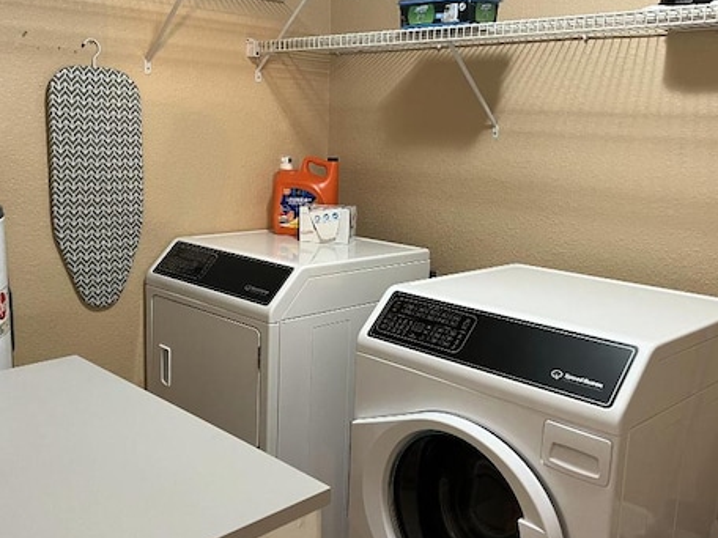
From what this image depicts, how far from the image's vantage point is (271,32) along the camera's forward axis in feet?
9.37

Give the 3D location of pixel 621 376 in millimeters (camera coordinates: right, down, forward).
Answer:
(496, 204, 1495)

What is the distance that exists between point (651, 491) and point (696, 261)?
797mm

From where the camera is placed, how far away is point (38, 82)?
226 cm

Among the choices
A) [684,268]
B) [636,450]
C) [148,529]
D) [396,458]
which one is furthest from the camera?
[684,268]

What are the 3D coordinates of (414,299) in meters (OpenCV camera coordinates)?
(0.14, 0.07, 1.90)

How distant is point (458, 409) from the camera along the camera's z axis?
5.60 feet

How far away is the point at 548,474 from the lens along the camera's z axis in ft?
5.15

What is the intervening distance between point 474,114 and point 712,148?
2.56 feet

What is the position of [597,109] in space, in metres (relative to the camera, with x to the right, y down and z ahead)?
(0.70, -0.47, 2.31)

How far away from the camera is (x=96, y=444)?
1.15 metres

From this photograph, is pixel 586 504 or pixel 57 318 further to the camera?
pixel 57 318

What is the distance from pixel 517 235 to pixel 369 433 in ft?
3.22

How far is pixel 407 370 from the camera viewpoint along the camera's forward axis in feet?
5.90

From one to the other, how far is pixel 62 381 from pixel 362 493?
0.82 meters

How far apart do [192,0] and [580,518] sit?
2006 mm

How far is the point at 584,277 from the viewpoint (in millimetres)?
2245

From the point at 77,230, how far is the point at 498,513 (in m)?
1.49

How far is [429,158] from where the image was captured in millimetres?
2771

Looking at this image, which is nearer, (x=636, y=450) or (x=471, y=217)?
(x=636, y=450)

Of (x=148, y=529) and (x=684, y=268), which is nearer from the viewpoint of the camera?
(x=148, y=529)

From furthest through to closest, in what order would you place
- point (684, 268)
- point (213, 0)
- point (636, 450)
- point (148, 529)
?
point (213, 0) → point (684, 268) → point (636, 450) → point (148, 529)

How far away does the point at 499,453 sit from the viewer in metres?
1.59
